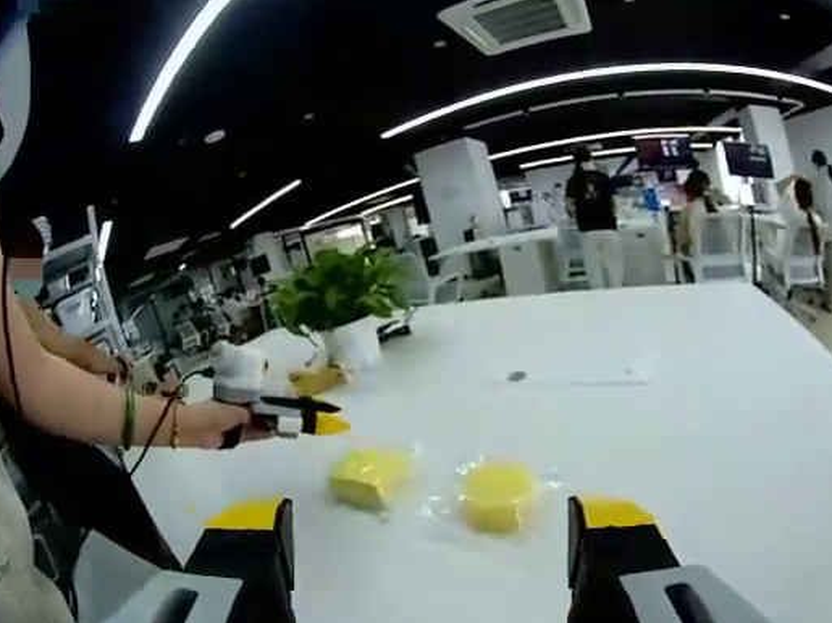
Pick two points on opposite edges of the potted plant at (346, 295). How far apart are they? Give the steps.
Real size ≈ 27.6 cm
Edges: (319, 333), (381, 248)
Apparent size = sqrt((381 - 319)^2 + (333 - 248)^2) = 105 px
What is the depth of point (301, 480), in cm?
49.2
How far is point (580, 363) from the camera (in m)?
0.610
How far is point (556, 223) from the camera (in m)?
5.052
